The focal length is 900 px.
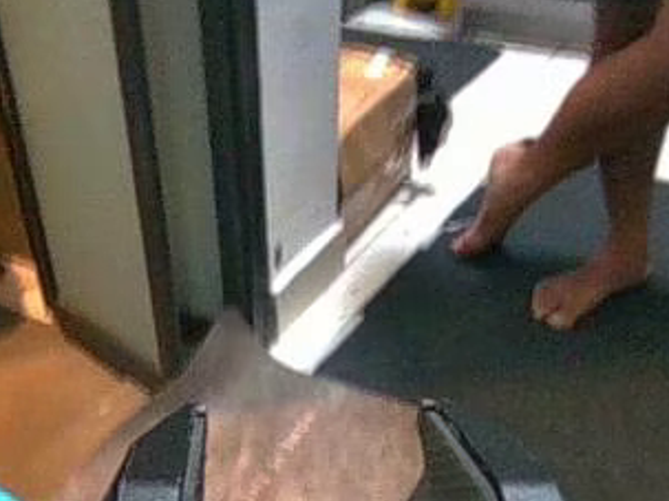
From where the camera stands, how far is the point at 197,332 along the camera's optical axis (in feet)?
3.752

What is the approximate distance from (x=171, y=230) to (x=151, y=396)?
0.826ft

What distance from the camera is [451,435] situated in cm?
10.1

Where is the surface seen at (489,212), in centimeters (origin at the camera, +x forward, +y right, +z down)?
(132.4, 21.9, -5.0)

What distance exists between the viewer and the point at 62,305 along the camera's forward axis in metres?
1.194

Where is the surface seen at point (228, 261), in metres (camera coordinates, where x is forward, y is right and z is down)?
(1.134, -0.135, 0.016)

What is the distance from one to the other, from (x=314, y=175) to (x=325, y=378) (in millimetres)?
272

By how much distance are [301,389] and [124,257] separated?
29.0 centimetres

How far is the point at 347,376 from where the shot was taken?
1.170m

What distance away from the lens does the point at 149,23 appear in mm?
913

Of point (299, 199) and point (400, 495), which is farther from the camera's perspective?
point (299, 199)

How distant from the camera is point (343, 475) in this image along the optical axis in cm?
103.7

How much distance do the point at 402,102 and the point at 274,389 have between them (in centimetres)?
52.9

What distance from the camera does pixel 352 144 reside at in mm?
1321

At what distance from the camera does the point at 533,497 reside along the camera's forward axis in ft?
0.280

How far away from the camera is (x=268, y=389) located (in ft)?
3.772

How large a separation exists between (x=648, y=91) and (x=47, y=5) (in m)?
0.682

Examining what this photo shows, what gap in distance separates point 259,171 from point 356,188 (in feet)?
0.978

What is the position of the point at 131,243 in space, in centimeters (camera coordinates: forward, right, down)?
(101.6, -23.4, -0.7)
